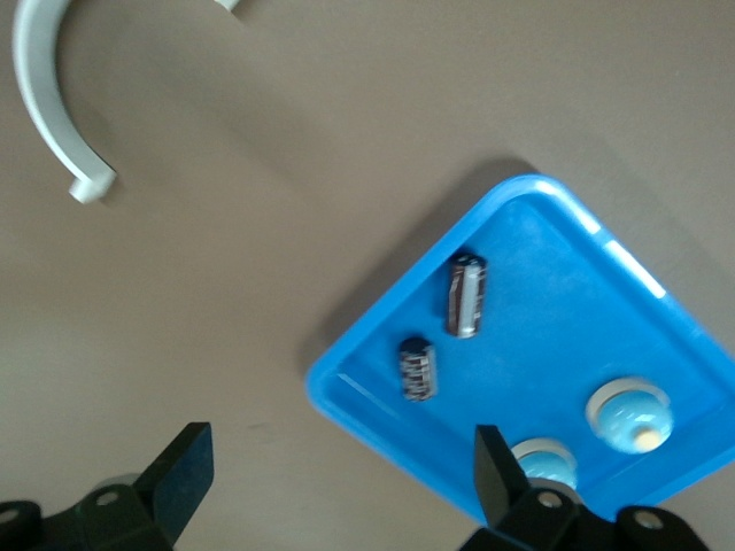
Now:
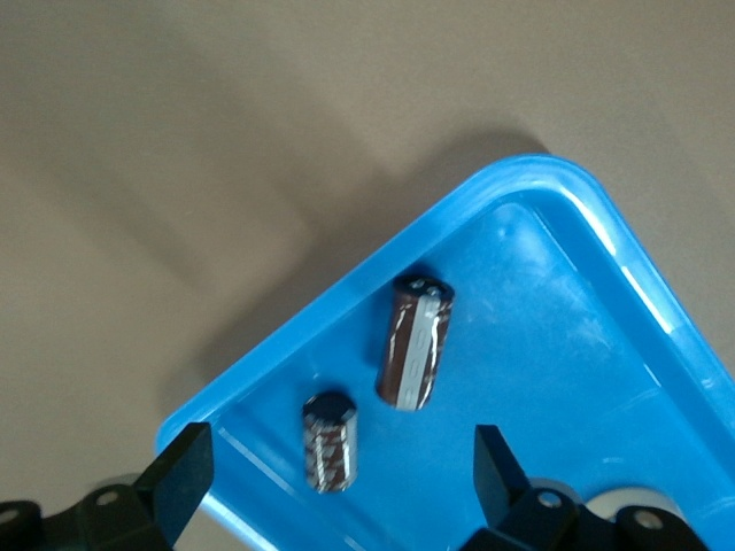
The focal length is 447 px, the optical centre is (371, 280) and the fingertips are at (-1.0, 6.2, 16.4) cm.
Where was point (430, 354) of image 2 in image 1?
[476, 300]
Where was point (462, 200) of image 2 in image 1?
[485, 206]
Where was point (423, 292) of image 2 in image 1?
[467, 263]
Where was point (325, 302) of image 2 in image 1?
[404, 282]
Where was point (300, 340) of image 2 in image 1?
[390, 308]
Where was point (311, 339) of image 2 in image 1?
[397, 306]
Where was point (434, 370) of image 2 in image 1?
[480, 310]
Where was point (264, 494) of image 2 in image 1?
[373, 413]
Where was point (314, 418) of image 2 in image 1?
[406, 352]
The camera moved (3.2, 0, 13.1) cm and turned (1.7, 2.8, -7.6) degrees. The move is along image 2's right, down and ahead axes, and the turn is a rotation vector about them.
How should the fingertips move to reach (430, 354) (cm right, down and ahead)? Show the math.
Match in image 1: (476, 300)
Lens distortion: small
With the camera's turn undone = (476, 300) rotated by (-1.7, -2.8, 7.6) degrees = (449, 325)
Shift in y = 325 - 354 = -29 px
Pixels from centre = 325 - 280 = 45 px
Depth = (focal length * move down - pixels from centre * move ahead) / shift = (447 * 0 - 45 * 13.1) / (-29) = (0 - 589.5) / (-29) = -589.5 / (-29) = 20.3 cm
Right of the camera = (x - centre x) * depth / focal length = (430 - 371) * 20.3 / 447 = 2.7 cm
Down from the camera = (y - centre y) * depth / focal length = (354 - 280) * 20.3 / 447 = 3.4 cm
Offset = (right, down, depth) - fingertips = (2.7, 3.4, 20.3) - (-1.0, 6.2, 16.4) = (3.7, -2.8, 3.9) cm
Between the fingers? no
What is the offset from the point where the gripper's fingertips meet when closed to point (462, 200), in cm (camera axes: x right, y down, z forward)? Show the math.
Match in image 1: (485, 206)
Lens distortion: small
With the camera's turn undone = (485, 206) rotated by (-1.7, -2.8, 7.6) degrees = (469, 234)
Shift in y = 234 - 200 = 34 px
Pixels from centre = 234 - 280 = -46 px
Depth = (focal length * move down - pixels from centre * move ahead) / shift = (447 * 0 - (-46) * 13.1) / 34 = (0 - (-602.6)) / 34 = 602.6 / 34 = 17.7 cm
Right of the camera = (x - centre x) * depth / focal length = (462 - 371) * 17.7 / 447 = 3.6 cm
Down from the camera = (y - centre y) * depth / focal length = (200 - 280) * 17.7 / 447 = -3.2 cm
Offset = (right, down, depth) - fingertips = (3.6, -3.2, 17.7) - (-1.0, 6.2, 16.4) = (4.6, -9.4, 1.3) cm
Between the fingers? no
